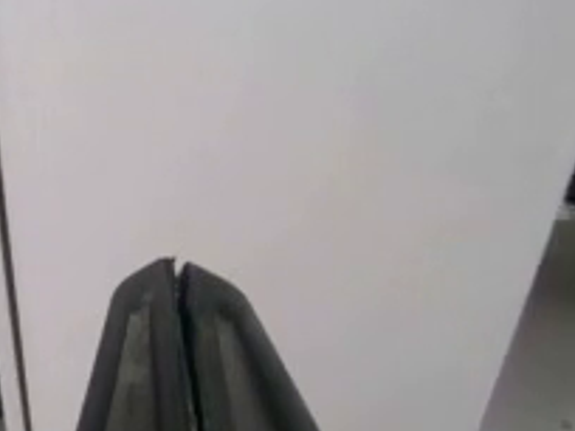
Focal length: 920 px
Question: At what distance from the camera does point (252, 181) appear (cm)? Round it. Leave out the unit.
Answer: 42

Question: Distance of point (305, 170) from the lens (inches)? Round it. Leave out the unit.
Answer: 17

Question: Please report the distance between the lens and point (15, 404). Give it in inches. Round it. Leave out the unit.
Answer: 18

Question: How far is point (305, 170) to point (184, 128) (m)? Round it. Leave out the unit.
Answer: 0.06

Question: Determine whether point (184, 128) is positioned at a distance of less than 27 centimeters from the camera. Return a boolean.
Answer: False

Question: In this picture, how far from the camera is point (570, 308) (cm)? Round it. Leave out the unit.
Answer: 80

